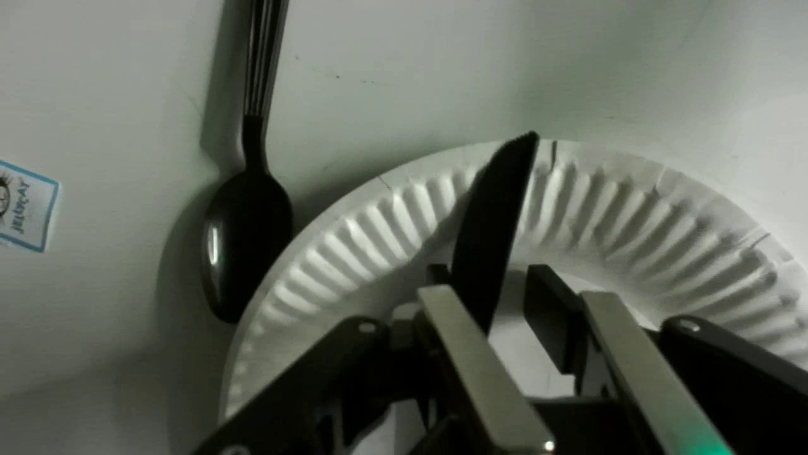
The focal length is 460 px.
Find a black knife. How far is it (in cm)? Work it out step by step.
Pixel: (488, 234)
Edge pixels: (461, 221), (515, 235)
Size in pixels = √((515 - 461)² + (235 - 221)²) = 56 px
True size ≈ 1.8 cm
Distance = focal length × true size / size in pixels = 460 × 1.8 / 56 = 14.8 cm
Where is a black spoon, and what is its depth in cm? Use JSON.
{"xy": [249, 240], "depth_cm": 17.8}
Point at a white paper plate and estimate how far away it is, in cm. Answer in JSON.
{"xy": [682, 234], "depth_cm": 14.6}
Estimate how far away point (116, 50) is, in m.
0.188
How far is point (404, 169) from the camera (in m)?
0.155
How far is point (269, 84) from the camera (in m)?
0.178
